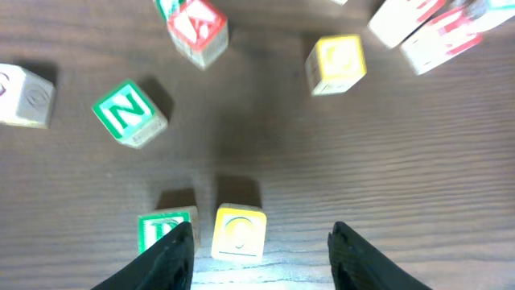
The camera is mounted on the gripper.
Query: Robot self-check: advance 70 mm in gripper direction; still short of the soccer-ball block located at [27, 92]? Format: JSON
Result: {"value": true}
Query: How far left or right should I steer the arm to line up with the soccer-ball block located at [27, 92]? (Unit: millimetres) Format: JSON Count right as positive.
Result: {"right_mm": -146}
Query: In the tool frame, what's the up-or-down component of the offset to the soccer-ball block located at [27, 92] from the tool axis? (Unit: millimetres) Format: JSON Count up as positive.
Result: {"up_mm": 30}
